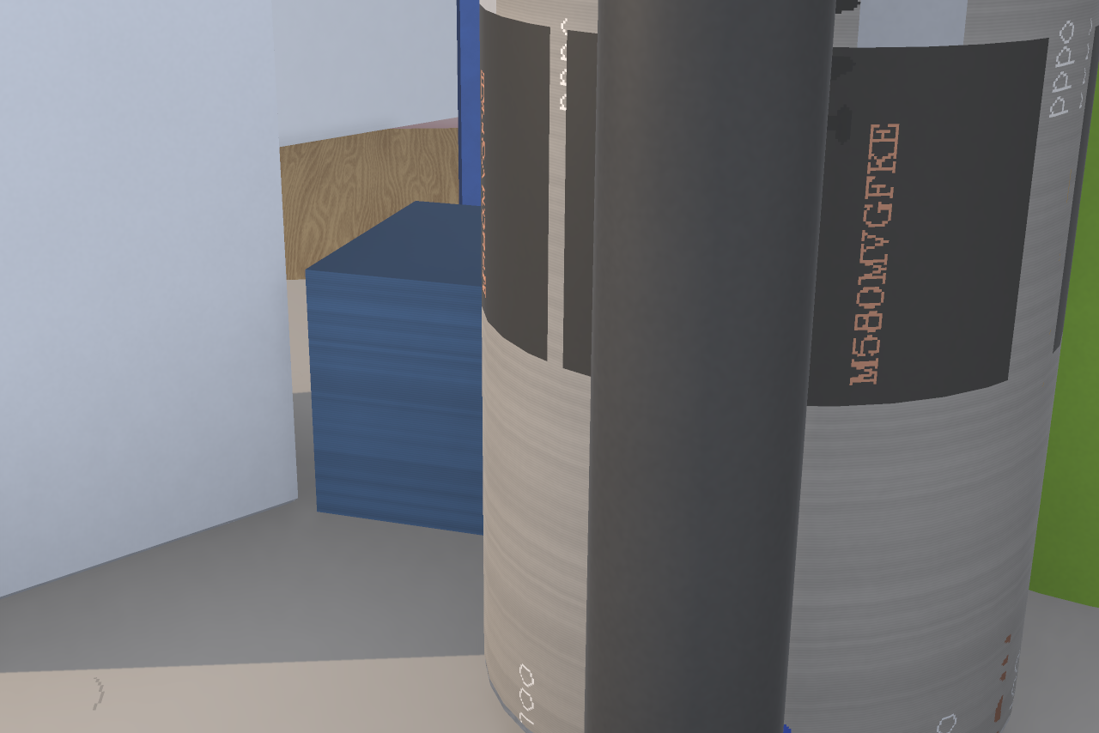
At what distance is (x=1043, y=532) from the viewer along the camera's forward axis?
21.3 cm

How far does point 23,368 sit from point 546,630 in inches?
3.35

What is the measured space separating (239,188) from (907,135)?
11.4 cm

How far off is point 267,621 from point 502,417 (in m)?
0.06

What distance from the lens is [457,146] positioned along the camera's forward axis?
4.29 m

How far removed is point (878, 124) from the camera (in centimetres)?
13.6

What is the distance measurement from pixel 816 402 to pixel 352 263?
0.336 feet

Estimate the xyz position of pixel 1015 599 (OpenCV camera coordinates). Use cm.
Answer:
(5.2, 2.6, 16.7)

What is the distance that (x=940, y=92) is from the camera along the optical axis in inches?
5.35

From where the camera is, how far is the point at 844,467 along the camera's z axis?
0.482 feet

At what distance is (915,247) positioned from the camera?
0.461ft

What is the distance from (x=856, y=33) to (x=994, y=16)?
1.3 cm

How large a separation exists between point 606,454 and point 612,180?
0.073 ft

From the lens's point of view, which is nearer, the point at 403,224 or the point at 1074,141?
the point at 1074,141

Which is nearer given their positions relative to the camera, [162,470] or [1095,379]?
[1095,379]

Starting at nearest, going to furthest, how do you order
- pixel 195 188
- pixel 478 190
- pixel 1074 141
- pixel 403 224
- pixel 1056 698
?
pixel 1074 141
pixel 1056 698
pixel 195 188
pixel 403 224
pixel 478 190

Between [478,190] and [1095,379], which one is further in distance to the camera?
[478,190]

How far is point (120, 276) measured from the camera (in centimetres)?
21.0

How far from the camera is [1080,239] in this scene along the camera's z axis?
0.650 ft

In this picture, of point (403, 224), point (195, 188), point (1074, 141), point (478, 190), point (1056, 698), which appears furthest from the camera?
point (478, 190)

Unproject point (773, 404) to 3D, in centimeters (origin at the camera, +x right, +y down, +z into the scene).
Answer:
(1.7, 0.3, 11.5)

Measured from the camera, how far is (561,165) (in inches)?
5.80

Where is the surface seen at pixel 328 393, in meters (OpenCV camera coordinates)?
(-0.034, 0.004, 0.231)
